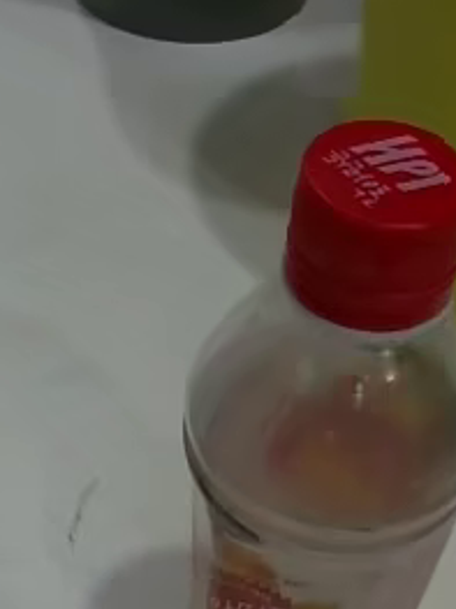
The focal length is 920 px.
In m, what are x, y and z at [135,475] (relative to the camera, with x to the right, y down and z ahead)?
(-0.037, 0.069, 0.360)

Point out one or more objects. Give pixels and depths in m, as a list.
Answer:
- plastic bottle [332, 468]: 0.172 m

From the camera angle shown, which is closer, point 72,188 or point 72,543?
point 72,543

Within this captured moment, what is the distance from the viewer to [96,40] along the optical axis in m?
0.588

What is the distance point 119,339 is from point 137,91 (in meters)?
0.194

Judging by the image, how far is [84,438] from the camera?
37.3 centimetres

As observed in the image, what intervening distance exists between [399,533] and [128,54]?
0.455 metres

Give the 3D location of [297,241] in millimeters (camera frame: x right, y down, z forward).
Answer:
(12, -10, 159)

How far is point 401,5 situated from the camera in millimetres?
356

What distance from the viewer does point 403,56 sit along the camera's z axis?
1.201ft

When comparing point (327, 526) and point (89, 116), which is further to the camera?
point (89, 116)

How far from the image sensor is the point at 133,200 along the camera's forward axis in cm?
48.4

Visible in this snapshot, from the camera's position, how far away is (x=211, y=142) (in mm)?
524

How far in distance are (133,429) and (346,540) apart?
0.688 ft

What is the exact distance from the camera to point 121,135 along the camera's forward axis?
1.714ft

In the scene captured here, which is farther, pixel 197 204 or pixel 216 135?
pixel 216 135

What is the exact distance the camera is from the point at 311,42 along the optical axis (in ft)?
1.969

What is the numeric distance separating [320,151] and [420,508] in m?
0.071
